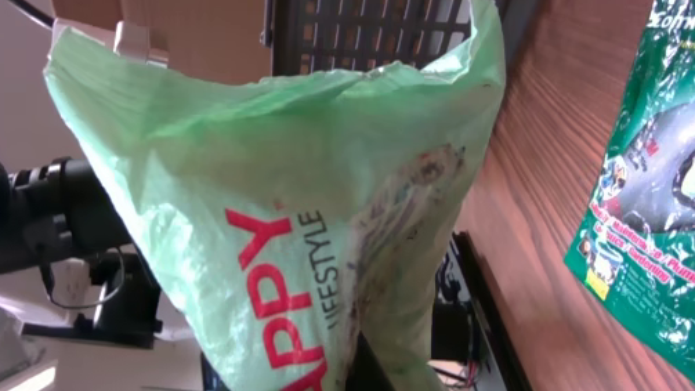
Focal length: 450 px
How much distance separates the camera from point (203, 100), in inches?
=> Close to 3 in.
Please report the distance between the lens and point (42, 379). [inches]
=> Around 110 in.
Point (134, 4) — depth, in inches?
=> I'd estimate 34 in.
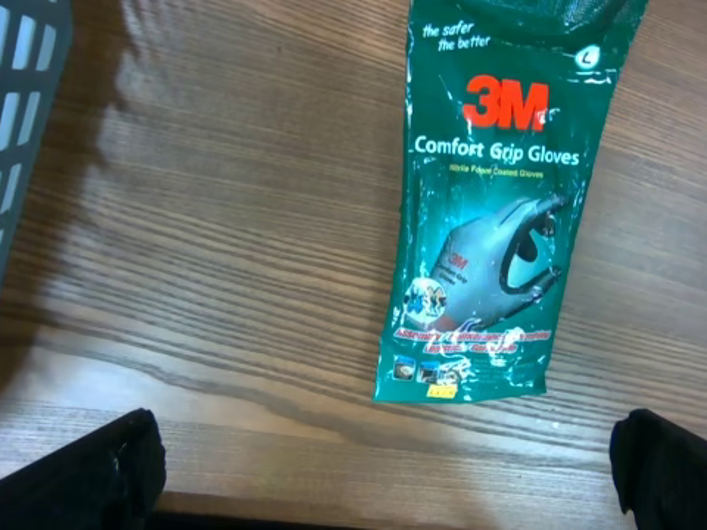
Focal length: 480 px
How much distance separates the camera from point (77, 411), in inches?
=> Close to 14 in.
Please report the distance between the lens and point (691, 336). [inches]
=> Around 15 in.
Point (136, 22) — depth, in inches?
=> I'd estimate 11 in.
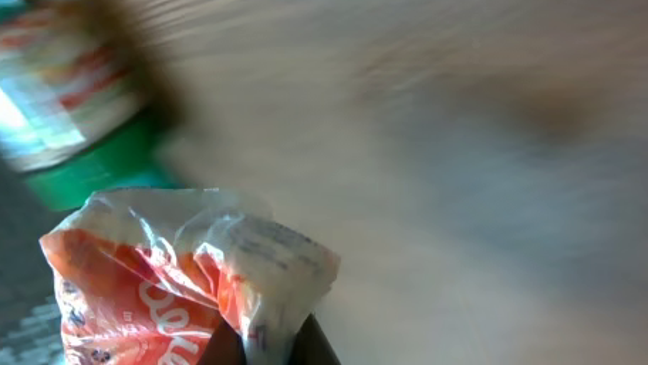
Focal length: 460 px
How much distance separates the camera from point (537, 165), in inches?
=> Close to 4 in.
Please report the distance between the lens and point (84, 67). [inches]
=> Around 7 in.
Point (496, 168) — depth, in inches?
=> I'd estimate 4 in.
